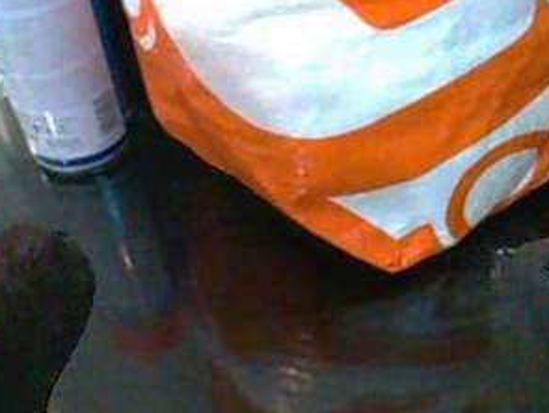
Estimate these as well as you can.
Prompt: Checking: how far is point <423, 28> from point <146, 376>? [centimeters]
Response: 19.2

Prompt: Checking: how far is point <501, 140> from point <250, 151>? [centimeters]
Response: 10.3

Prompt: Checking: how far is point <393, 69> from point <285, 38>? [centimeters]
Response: 4.1

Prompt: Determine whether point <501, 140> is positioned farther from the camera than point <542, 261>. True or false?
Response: true

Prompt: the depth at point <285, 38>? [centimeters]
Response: 27.0

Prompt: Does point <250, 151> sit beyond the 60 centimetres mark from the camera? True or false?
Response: false

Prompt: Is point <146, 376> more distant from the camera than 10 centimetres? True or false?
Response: true

